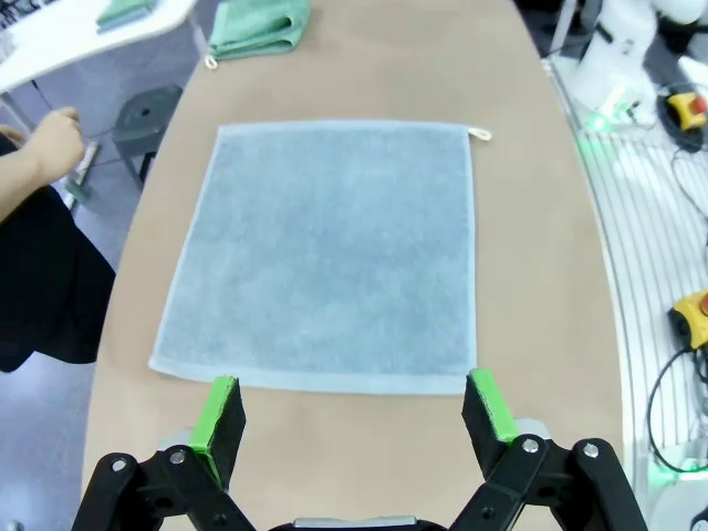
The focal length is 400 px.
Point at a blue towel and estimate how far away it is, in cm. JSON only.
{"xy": [325, 256], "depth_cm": 43.6}
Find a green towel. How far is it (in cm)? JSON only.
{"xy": [260, 24], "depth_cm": 60.3}
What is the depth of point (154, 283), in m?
0.442
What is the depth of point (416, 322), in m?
0.399
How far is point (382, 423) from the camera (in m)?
0.362
